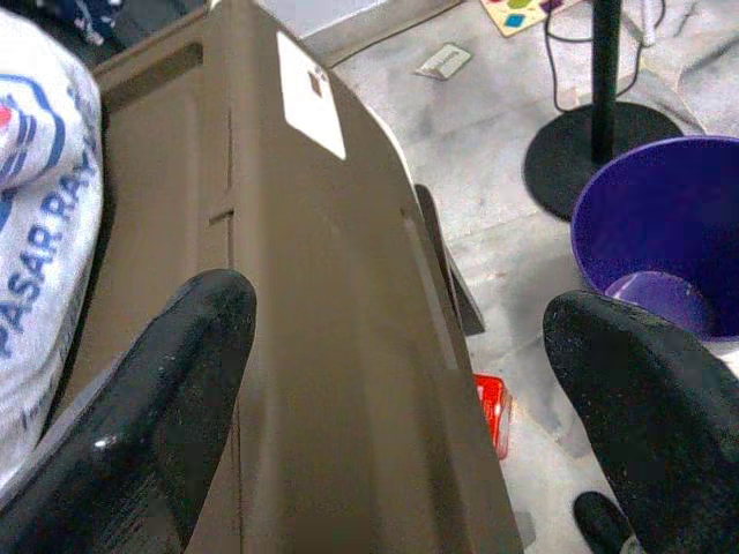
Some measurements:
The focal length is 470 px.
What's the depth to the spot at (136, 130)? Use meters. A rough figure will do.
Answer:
~0.31 m
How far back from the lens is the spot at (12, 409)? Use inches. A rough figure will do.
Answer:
~8 in
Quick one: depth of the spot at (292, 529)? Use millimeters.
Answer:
~154 mm
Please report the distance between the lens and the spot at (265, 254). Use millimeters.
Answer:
~203 mm
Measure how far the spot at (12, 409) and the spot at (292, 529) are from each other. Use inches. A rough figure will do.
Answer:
~6 in
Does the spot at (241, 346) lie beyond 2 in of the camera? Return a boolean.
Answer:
True
